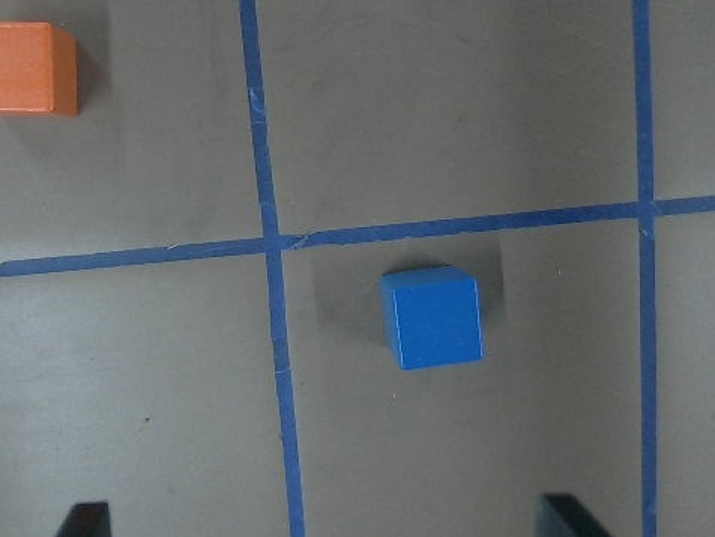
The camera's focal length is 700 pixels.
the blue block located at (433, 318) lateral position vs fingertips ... Right by 0.083 m.
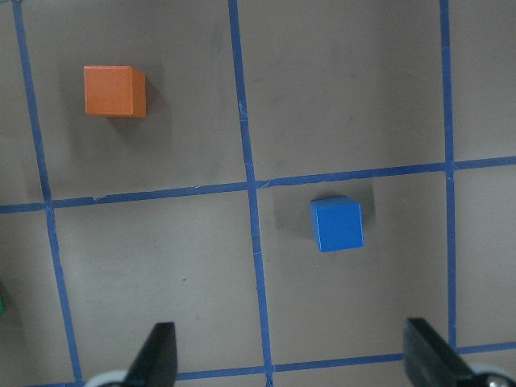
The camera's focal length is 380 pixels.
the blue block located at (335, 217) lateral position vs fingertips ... Right by 0.069 m.
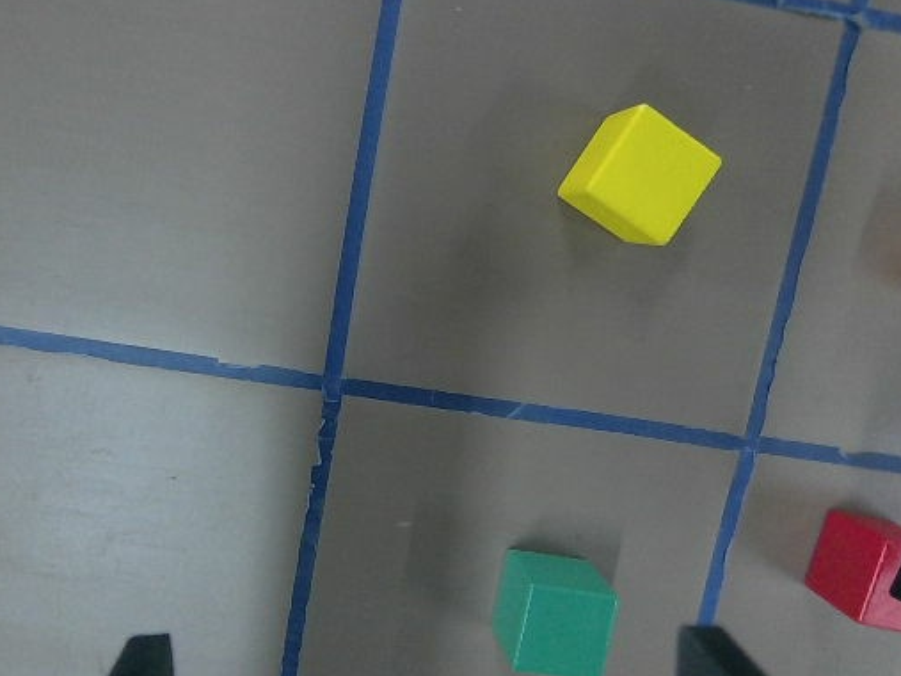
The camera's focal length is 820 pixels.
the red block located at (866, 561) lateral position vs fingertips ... Right by 0.262 m.
